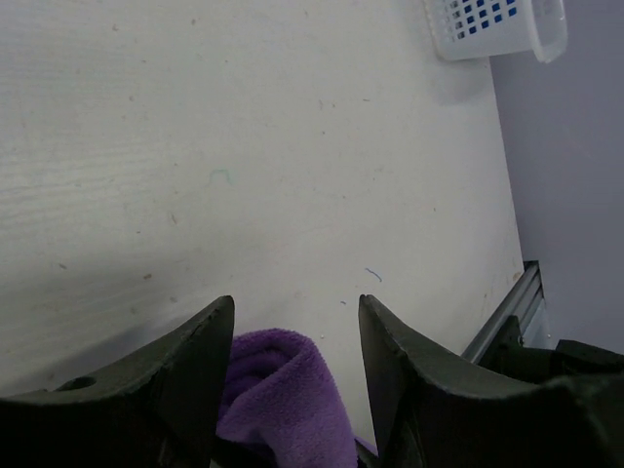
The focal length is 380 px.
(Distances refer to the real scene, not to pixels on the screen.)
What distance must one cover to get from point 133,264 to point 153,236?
1.6 centimetres

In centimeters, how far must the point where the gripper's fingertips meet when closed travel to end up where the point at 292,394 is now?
3.8

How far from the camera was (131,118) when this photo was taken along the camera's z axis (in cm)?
16.8

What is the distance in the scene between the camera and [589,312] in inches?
25.90

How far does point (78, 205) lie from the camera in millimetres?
149

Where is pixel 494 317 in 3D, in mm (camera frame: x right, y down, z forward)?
(234, 106, 501)

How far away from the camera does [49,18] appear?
14.8 cm

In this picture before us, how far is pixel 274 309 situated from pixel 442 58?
1.248 feet

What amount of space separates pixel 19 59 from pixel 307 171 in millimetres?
155

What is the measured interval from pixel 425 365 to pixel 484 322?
0.446 metres

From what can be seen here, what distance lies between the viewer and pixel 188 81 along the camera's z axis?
19.1 centimetres

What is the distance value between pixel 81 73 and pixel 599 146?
2.276ft

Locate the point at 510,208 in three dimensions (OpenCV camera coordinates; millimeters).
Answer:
(312, -47, 614)

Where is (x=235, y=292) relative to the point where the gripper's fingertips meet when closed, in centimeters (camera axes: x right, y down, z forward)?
(-3.6, 0.5, 5.3)

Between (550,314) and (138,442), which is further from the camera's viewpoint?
(550,314)

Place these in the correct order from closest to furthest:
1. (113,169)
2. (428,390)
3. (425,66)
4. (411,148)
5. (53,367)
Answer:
(428,390)
(53,367)
(113,169)
(411,148)
(425,66)

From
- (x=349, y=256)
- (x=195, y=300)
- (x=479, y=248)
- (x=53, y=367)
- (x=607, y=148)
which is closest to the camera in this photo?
(x=53, y=367)

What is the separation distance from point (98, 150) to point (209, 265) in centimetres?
7.1

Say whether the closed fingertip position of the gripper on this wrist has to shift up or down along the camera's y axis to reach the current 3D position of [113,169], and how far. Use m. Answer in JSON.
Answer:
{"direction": "up", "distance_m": 0.053}

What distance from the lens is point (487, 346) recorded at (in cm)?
46.2

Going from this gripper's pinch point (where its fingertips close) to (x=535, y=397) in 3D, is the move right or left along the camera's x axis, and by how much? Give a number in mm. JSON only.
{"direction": "right", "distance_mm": 31}

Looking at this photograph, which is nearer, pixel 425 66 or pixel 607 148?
pixel 425 66

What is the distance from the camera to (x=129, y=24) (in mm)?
171

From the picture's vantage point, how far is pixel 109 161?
16.0 cm

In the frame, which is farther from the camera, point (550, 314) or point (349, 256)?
point (550, 314)

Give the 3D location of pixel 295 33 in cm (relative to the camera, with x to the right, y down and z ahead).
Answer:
(-1.5, -13.8, 25.6)

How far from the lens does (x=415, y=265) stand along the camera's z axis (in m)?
0.352
